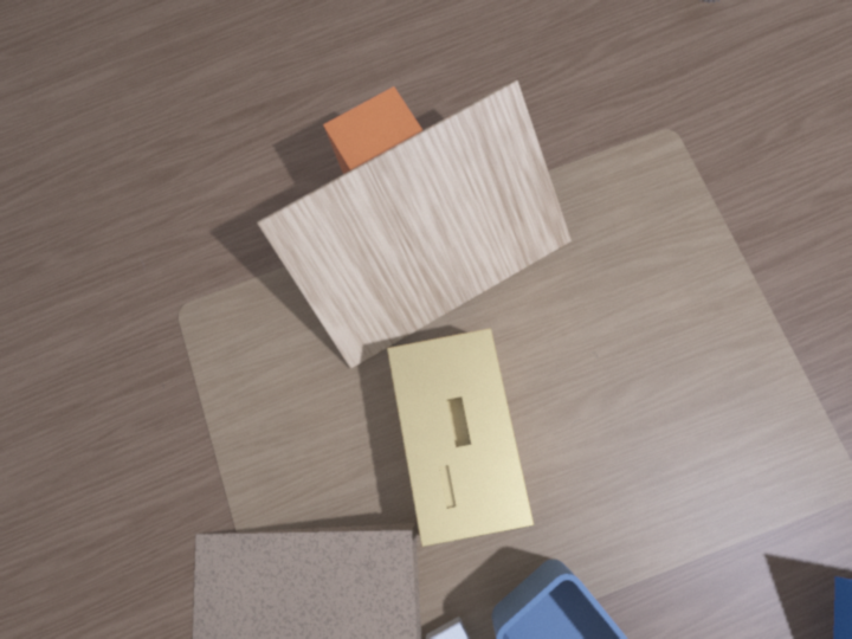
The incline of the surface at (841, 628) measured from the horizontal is 90°.
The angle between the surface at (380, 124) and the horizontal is 0°.
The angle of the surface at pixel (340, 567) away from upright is 76°.
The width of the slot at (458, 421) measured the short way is 0.01 meters.
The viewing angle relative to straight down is 13°.
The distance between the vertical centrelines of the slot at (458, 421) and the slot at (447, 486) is 0.04 meters.
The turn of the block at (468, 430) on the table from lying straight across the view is 79°.
